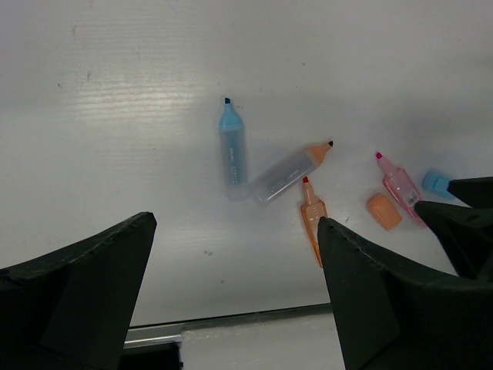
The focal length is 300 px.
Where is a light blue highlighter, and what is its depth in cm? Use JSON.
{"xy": [232, 129], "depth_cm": 29.8}
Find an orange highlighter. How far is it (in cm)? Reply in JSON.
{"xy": [313, 210], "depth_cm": 33.0}
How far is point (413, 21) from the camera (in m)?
0.308
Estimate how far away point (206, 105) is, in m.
0.299
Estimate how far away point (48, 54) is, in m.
0.268
